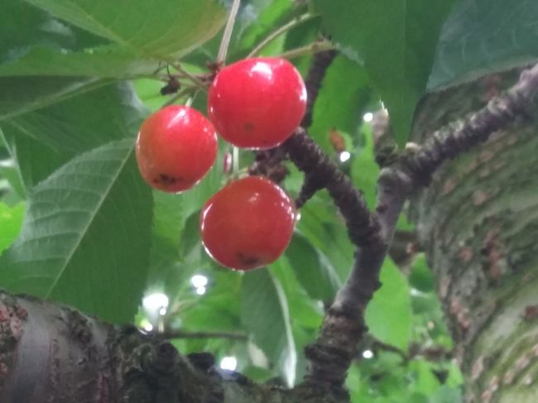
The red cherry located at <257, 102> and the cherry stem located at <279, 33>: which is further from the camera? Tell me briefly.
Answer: The farther one is the cherry stem.
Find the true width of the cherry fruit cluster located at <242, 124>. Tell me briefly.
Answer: Around 32 millimeters, I'd say.
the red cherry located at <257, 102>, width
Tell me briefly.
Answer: Approximately 21 millimeters.
